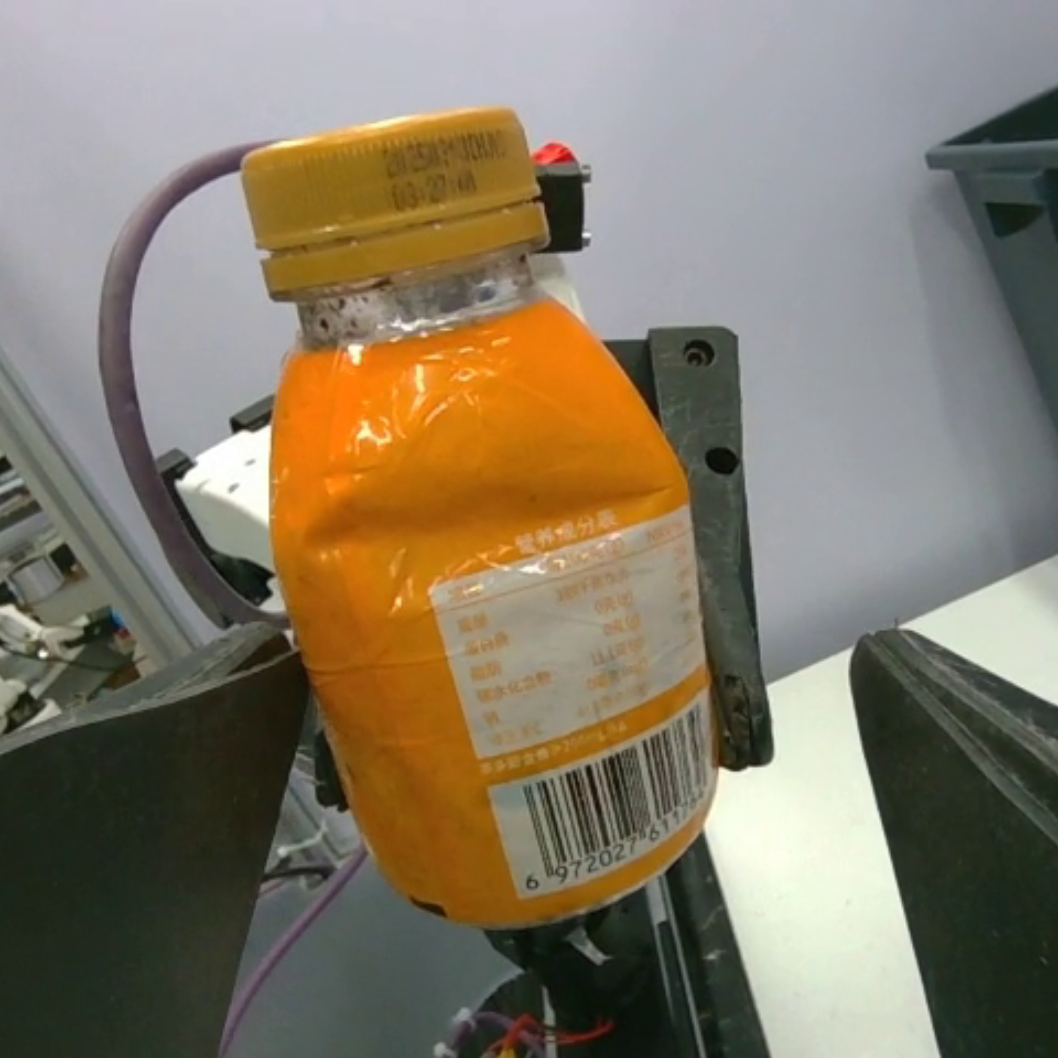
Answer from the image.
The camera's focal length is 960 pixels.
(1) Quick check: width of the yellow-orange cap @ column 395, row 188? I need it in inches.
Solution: I'd say 0.7 inches.
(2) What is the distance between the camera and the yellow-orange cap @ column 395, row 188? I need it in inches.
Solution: Looks like 4.7 inches.
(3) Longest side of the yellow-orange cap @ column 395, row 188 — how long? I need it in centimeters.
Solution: Somewhere around 3.8 centimeters.
